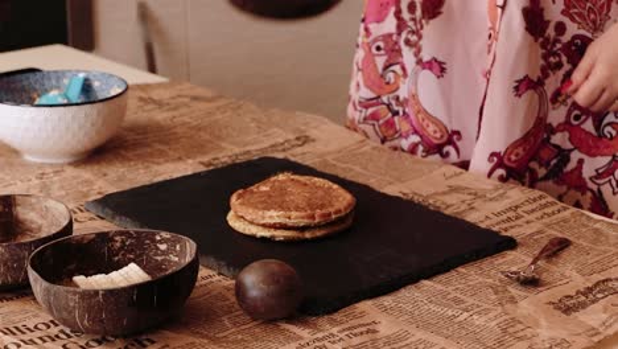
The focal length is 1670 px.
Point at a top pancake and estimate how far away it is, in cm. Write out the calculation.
Location: (292, 201)
Endpoints: (230, 202), (355, 200)
Size in the image = sqrt((355 - 230)^2 + (202 - 200)^2) = 125 px
Real size: about 11.4 cm
Distance from the camera = focal length * real size / size in the image = 1670 * 11.4 / 125 = 152.3 cm
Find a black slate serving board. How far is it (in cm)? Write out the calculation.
Location: (320, 265)
Endpoints: (86, 205), (514, 245)
Size in the image = sqrt((514 - 86)^2 + (245 - 205)^2) = 430 px
Real size: about 38.6 cm
Distance from the camera = focal length * real size / size in the image = 1670 * 38.6 / 430 = 149.9 cm
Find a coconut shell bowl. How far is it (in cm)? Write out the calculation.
Location: (122, 299)
Endpoints: (31, 284), (197, 274)
Size in the image = sqrt((197 - 31)^2 + (284 - 274)^2) = 166 px
Real size: about 13.3 cm
Distance from the camera = focal length * real size / size in the image = 1670 * 13.3 / 166 = 133.8 cm
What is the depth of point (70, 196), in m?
1.624
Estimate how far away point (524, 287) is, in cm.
141.4
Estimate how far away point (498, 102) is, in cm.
180.8
